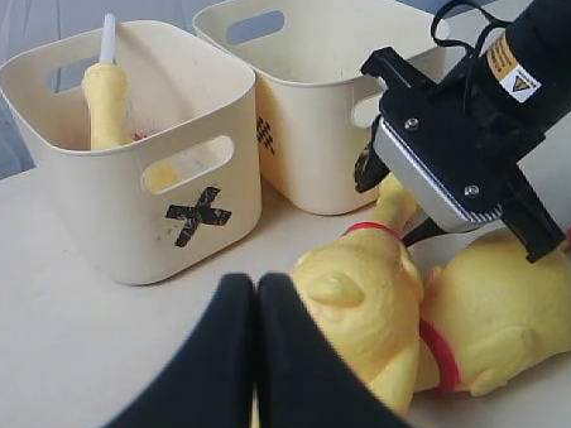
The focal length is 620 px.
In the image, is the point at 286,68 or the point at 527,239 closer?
the point at 527,239

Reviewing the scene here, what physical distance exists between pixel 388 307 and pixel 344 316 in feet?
0.084

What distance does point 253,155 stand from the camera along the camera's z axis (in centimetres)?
52.3

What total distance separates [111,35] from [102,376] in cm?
33.9

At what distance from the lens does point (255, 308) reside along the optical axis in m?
0.101

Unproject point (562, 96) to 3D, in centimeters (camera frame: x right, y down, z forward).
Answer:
(14.6, -6.3, 33.5)

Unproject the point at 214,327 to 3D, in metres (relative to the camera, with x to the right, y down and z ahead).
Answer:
(-0.011, 0.017, 0.094)

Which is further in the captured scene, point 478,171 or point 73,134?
point 73,134

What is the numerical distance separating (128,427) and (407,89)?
334mm

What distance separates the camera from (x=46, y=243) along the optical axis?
585 mm

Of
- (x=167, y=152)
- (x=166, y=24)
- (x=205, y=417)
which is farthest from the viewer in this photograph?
(x=166, y=24)

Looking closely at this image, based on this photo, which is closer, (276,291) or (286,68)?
(276,291)

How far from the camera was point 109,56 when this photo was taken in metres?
0.580

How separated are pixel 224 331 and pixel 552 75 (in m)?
0.291

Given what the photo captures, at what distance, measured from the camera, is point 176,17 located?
0.830 metres

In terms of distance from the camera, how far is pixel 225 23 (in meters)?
0.664

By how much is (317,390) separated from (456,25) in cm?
91.6

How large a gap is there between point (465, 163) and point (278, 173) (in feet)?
0.798

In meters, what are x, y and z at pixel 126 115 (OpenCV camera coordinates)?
(-0.178, -0.110, 0.682)

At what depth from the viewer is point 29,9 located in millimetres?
731

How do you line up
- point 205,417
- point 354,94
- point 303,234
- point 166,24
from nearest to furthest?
point 205,417 → point 354,94 → point 303,234 → point 166,24

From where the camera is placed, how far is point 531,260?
15.24 inches

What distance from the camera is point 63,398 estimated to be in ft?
1.466
